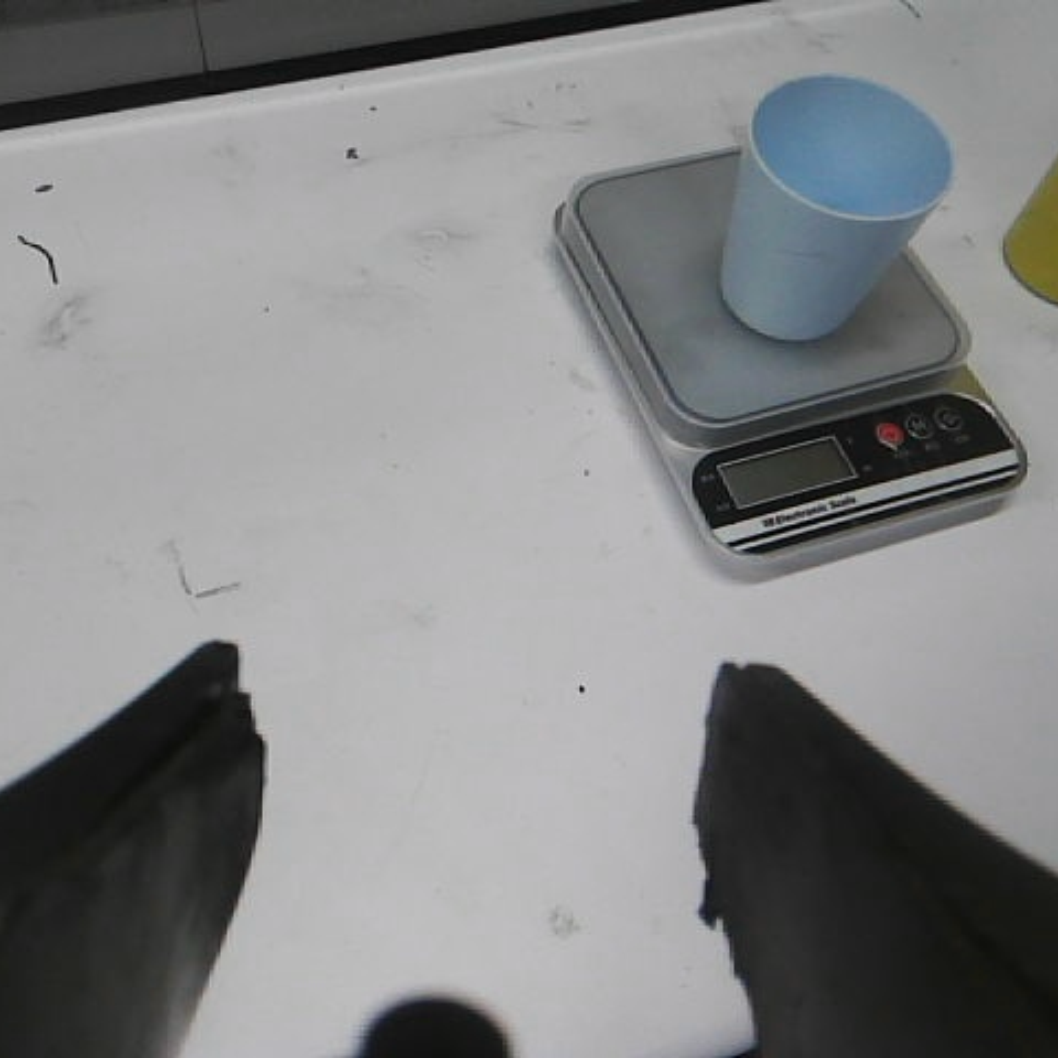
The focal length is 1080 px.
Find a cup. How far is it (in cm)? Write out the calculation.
Pixel: (843, 164)
Edge pixels: (744, 149), (891, 261)
Span in the image = √((891 − 744)² + (261 − 149)²) = 185 px
Actual span ≈ 6.9 cm
Distance from the camera = focal length × actual span ÷ span in the image = 1080 × 6.9 ÷ 185 = 40.3 cm
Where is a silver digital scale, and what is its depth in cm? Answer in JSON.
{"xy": [858, 439], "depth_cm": 44.7}
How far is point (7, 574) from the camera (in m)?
0.409
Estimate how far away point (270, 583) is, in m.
0.415
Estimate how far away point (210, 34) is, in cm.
54.7
